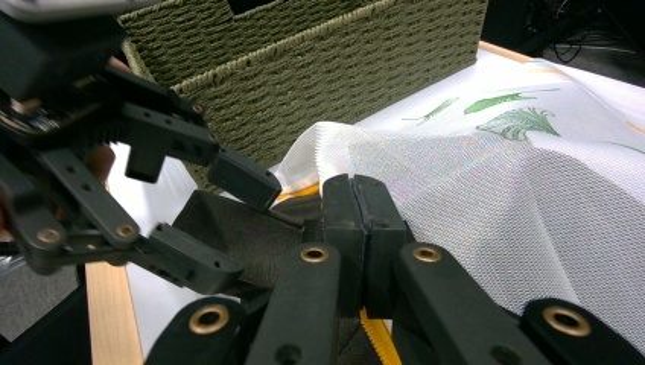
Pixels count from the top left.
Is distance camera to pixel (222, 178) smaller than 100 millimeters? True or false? false
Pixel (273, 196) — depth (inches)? 7.7 inches
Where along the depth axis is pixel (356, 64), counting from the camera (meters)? 0.327 meters
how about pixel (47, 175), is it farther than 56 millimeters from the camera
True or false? true
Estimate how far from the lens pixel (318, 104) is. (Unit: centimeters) 33.1 centimeters
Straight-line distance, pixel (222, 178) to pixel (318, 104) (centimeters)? 16.5 centimeters
